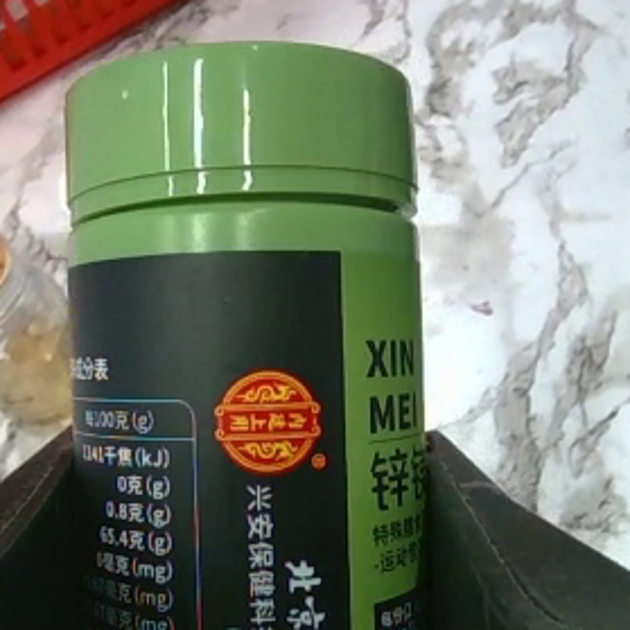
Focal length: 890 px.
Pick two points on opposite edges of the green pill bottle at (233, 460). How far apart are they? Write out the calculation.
Real size ≈ 4.4 cm
Endpoints: (78, 465), (424, 455)
Size in the image = sqrt((424 - 78)^2 + (465 - 455)^2) = 346 px
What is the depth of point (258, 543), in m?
0.101
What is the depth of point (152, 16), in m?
0.519
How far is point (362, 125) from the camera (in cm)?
10.7
